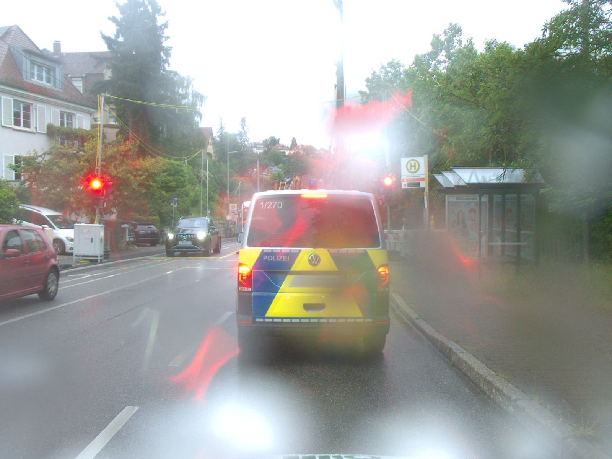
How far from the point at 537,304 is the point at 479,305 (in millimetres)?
1063

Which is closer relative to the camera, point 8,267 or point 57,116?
point 8,267

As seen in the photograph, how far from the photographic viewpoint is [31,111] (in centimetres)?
3622

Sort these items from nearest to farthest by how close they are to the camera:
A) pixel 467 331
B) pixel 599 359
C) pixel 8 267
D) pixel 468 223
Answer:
pixel 599 359, pixel 467 331, pixel 8 267, pixel 468 223

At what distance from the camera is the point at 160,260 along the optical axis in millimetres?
24729

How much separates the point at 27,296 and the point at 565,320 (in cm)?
918

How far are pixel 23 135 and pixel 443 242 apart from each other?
83.0ft

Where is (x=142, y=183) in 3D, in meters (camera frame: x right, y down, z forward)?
(-8.23, -2.20, 30.92)

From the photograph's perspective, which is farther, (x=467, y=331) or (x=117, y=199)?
(x=117, y=199)

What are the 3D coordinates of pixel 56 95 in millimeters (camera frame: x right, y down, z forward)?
(-15392, -7879, 37917)

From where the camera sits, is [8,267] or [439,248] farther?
[439,248]

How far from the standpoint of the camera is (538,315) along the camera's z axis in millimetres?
10150

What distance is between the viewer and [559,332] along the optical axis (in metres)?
8.46

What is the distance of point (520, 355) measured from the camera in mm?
6787

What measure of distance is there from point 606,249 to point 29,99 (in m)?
31.3

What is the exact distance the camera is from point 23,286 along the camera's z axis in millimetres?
10784

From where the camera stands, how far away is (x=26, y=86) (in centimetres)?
3546

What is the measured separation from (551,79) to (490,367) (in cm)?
930

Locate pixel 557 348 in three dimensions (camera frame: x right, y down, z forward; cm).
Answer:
(291, 131, 716)

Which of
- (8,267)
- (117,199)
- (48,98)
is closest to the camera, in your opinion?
(8,267)

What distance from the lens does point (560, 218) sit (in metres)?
22.2

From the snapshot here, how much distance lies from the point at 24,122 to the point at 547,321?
33801 mm

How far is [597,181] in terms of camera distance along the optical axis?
63.5ft
